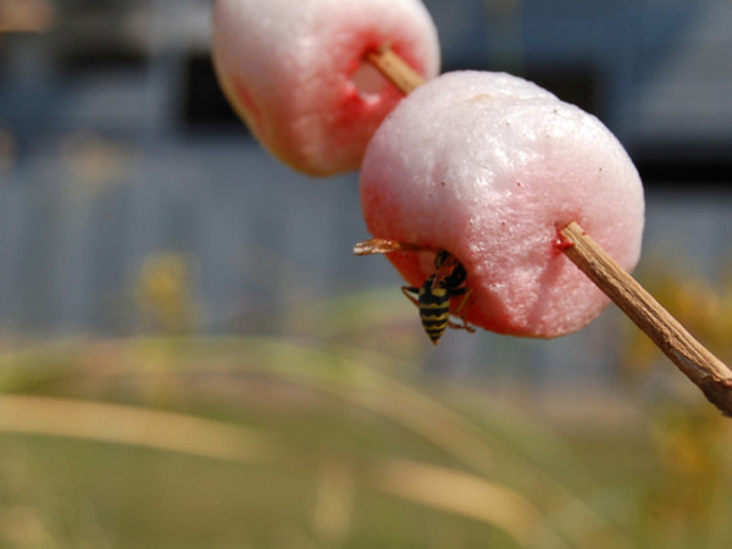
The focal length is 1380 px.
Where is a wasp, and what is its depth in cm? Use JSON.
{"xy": [431, 287], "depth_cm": 20.4}
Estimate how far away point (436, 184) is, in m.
0.195
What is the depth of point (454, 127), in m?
0.197
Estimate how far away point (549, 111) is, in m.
0.195
